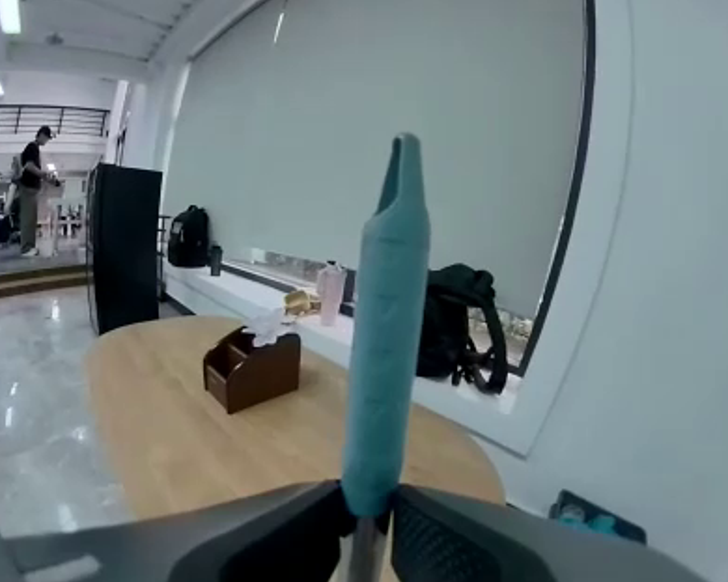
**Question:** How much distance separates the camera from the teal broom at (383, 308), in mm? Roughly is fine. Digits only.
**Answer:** 88

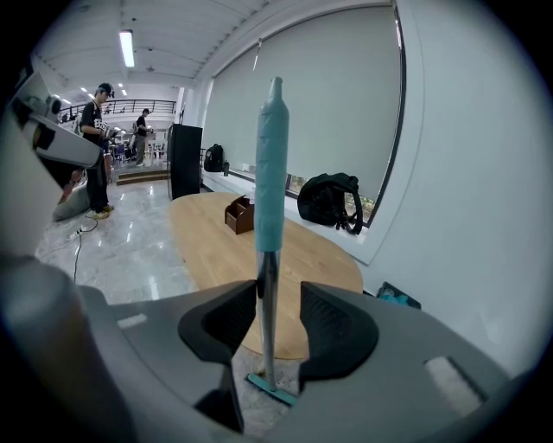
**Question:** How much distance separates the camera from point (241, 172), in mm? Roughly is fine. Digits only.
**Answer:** 1926

